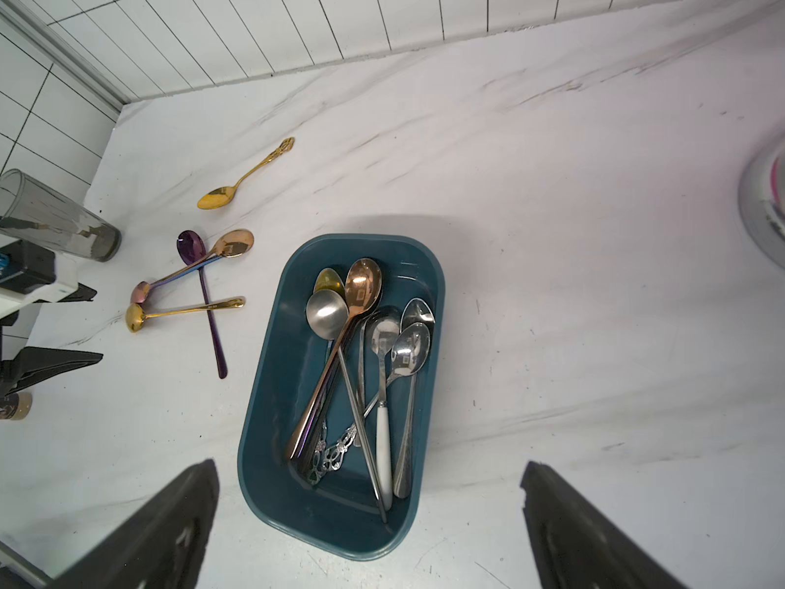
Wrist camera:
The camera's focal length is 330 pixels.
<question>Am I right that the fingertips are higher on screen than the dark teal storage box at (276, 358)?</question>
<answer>no</answer>
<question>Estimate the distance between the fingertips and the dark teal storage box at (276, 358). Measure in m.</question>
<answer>approximately 0.252 m</answer>
